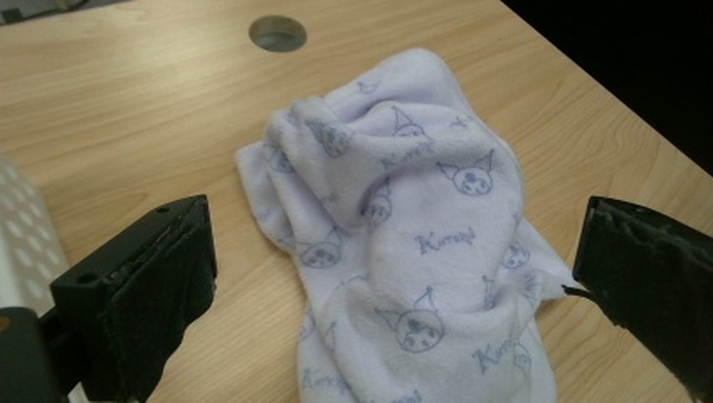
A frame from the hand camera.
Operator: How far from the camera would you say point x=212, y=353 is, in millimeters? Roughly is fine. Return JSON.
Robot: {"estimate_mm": 187}
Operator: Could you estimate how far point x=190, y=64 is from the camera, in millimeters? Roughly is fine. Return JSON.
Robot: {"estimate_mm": 281}
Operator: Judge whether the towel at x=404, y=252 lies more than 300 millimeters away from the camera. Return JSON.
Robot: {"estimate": false}
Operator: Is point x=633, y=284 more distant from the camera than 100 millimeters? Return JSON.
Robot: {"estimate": false}
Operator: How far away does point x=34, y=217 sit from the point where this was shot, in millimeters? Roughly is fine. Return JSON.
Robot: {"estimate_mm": 175}
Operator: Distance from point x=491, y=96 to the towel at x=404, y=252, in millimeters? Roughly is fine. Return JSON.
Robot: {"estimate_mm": 219}
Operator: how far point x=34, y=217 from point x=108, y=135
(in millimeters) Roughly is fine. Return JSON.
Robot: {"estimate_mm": 82}
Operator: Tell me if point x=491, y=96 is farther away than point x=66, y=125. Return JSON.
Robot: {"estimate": true}
